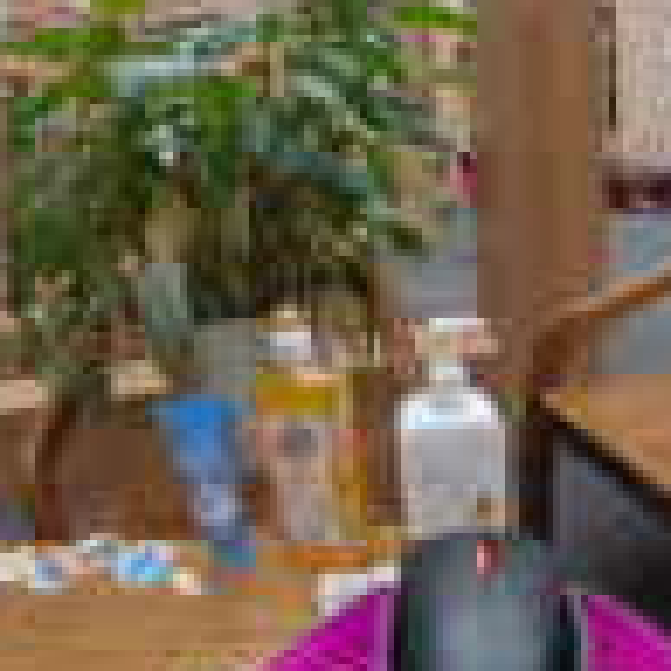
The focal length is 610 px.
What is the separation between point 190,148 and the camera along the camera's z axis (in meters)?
0.909

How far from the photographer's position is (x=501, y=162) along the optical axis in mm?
1459

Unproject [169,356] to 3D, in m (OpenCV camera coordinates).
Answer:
(-0.210, 0.023, 0.739)

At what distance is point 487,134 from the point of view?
151.7 cm

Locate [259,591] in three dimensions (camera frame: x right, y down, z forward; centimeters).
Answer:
(-7.3, 21.4, 48.4)

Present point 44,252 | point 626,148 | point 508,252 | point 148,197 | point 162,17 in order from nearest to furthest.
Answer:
point 148,197 → point 44,252 → point 508,252 → point 162,17 → point 626,148

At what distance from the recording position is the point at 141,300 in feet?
2.448

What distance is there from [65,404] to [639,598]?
1.185 m

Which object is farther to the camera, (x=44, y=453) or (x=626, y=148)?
(x=626, y=148)

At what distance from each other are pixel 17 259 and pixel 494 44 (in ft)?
3.928

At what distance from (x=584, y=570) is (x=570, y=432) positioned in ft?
1.280

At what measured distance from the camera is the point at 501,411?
163.1cm

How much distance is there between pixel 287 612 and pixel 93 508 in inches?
26.01

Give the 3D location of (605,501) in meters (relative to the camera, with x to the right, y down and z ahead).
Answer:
(0.688, 0.433, 1.418)

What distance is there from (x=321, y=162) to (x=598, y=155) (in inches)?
39.15

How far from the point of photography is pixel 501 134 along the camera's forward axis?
1441mm

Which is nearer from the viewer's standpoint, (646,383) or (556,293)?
(646,383)

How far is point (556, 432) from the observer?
3.645 feet

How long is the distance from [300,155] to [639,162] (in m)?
7.494

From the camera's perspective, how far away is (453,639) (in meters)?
0.117

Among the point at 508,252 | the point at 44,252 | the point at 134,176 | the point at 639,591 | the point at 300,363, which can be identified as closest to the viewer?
the point at 300,363

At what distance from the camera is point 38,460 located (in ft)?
2.819

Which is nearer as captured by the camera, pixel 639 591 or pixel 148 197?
pixel 148 197
